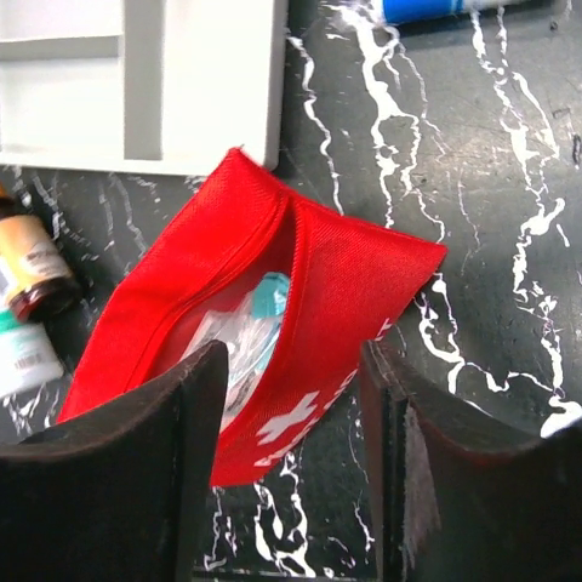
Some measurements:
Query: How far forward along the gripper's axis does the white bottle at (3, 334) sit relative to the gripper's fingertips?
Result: 10.1 cm
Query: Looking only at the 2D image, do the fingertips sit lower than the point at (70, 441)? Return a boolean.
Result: false
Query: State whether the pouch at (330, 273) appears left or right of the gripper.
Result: right
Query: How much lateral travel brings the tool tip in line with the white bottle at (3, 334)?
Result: 20.0 cm left
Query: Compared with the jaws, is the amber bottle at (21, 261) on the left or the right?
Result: left
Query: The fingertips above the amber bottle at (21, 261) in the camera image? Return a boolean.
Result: false
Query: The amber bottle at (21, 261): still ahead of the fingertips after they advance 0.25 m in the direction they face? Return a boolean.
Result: false
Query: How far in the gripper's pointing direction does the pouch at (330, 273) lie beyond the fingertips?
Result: 4.4 cm
